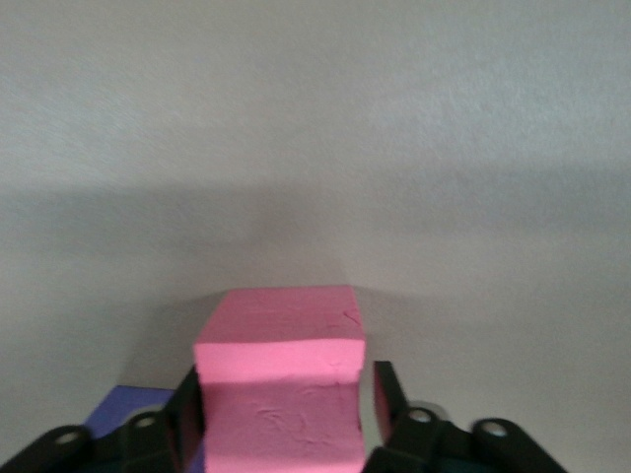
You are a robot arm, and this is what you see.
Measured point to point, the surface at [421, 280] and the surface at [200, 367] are 10.8 centimetres apart.
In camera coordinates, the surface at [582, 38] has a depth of 16.6 centimetres.
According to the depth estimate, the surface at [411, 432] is 10.4 centimetres from the camera.
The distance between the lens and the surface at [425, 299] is 18.7 centimetres.
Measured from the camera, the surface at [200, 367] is 13.1 centimetres away.
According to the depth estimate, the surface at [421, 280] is 18.5 centimetres from the camera.
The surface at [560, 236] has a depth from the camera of 18.2 centimetres.
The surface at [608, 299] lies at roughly 18.9 centimetres from the camera.
